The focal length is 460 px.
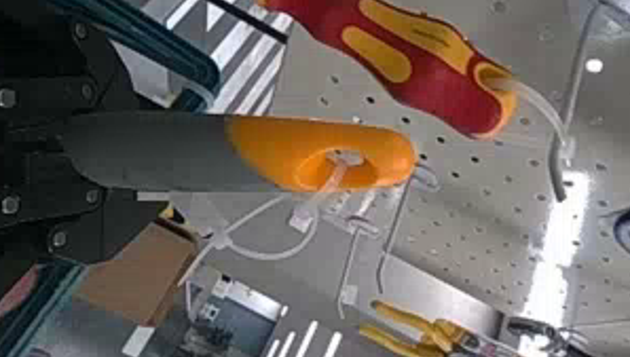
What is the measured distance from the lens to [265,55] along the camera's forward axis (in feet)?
10.371

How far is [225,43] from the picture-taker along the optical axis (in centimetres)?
295.2

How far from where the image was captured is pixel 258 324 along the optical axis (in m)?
4.733

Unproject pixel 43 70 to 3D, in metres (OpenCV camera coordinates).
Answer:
(-0.069, -0.028, 0.123)

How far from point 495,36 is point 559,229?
189 millimetres

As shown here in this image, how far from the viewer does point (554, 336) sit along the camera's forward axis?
30.0 cm

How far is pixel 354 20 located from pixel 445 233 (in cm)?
32.3

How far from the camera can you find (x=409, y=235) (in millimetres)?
472

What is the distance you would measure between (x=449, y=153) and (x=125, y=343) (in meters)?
4.707

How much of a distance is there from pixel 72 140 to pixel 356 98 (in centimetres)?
23.8

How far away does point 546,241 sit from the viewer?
1.209 ft

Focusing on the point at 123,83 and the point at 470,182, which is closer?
the point at 123,83

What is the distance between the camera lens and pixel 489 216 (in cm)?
37.6

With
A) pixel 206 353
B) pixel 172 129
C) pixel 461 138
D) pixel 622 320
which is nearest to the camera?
pixel 172 129

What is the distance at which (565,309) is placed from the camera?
458mm

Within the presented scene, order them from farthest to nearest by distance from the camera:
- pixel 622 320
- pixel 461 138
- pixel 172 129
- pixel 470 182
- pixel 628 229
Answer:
pixel 622 320, pixel 470 182, pixel 461 138, pixel 628 229, pixel 172 129

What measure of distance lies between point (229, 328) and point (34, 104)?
16.090ft

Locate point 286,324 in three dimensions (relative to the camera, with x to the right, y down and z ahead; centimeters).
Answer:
(-28.1, 149.5, 472.1)

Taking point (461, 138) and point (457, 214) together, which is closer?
point (461, 138)

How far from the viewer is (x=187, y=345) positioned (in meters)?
4.631

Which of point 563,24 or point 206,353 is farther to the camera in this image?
point 206,353

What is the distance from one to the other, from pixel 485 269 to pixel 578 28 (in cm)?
31.1

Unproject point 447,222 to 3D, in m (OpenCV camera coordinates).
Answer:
(0.123, 0.041, 0.417)
